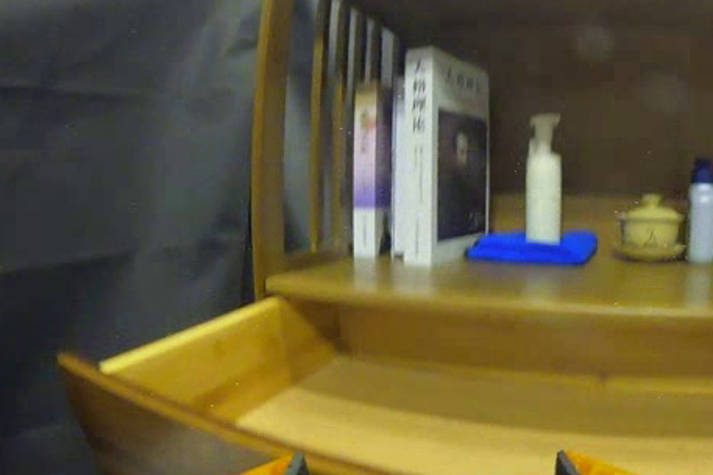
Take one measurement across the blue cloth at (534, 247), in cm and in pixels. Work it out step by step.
Real size ≈ 14.3 cm
Endpoints: (471, 247), (596, 247)
Size in pixels = 596 − 471 = 125 px
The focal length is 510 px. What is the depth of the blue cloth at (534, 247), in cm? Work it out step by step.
Distance = focal length × real size / size in pixels = 510 × 14.3 / 125 = 58.3 cm
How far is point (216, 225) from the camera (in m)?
1.001
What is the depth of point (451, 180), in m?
0.573
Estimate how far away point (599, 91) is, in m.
0.662
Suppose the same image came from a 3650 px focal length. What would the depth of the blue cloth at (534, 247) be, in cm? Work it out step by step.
Distance = focal length × real size / size in pixels = 3650 × 14.3 / 125 = 417.6 cm
